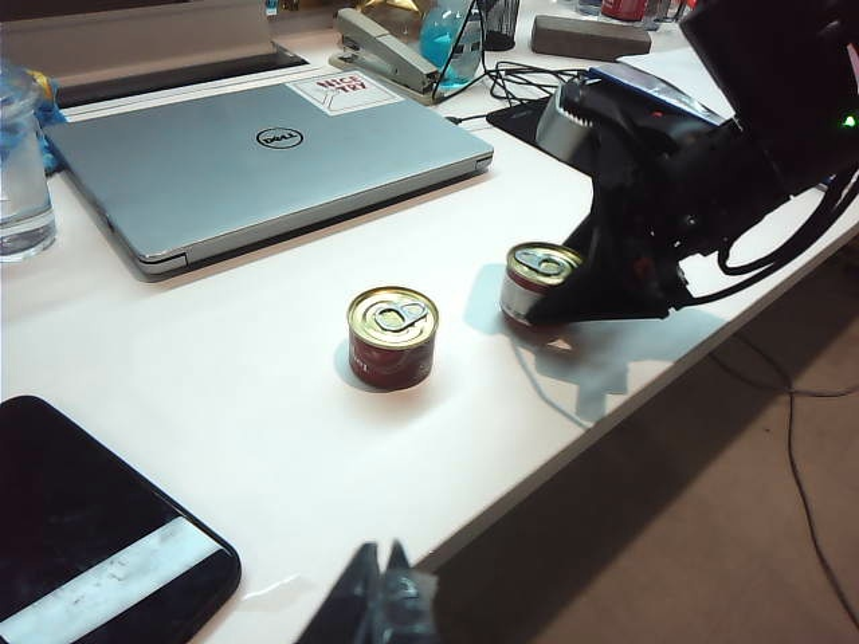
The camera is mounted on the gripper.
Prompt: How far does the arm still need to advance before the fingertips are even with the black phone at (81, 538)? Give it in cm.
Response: 12.4

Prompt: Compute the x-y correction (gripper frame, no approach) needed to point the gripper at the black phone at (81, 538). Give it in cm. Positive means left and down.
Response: 15.0, 13.4

